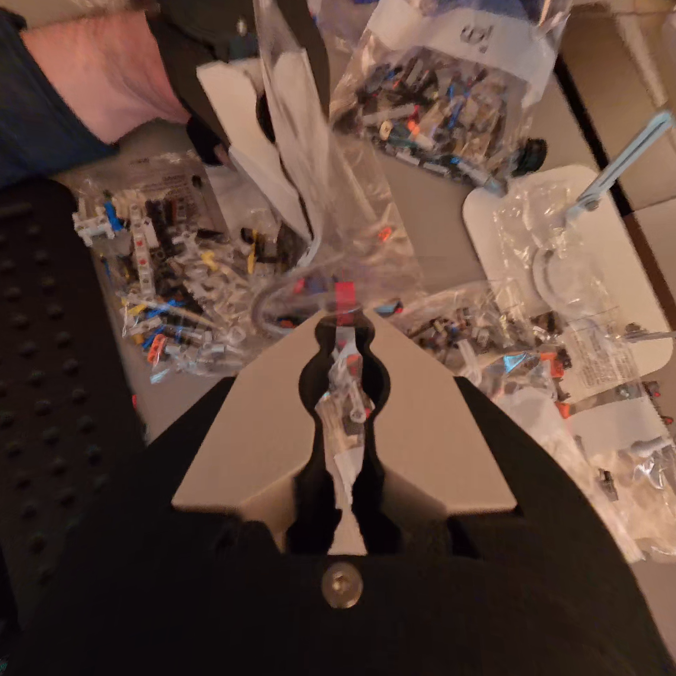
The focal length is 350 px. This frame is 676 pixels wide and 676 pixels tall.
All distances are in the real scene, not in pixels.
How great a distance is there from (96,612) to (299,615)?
2.9 centimetres

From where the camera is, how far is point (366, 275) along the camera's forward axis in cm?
18.7

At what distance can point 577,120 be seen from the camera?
38.7 cm

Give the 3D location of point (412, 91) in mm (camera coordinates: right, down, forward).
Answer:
(71, -233, 331)

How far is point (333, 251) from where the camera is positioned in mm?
193

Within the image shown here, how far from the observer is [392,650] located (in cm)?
4.3

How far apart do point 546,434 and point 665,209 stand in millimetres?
310

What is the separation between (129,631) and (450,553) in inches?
1.84

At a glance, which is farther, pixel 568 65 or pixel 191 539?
pixel 568 65

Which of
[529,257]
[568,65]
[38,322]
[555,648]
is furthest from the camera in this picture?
[568,65]

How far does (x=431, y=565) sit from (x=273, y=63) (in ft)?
0.782

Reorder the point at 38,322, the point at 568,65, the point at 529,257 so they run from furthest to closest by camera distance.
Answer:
the point at 568,65 > the point at 529,257 > the point at 38,322

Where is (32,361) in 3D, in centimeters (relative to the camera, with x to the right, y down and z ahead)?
(-21.6, 1.7, 25.3)

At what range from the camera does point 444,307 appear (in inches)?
11.67

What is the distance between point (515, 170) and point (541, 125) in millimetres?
78

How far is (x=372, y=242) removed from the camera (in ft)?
1.036

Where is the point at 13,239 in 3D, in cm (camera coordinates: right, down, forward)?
(-24.1, -7.3, 26.7)

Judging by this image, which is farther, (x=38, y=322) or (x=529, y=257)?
(x=529, y=257)

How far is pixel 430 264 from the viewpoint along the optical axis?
32.9 centimetres

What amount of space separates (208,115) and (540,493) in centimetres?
22.1

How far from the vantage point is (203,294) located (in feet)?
0.948

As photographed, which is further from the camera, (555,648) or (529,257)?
(529,257)

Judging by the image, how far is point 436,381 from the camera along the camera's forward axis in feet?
0.305
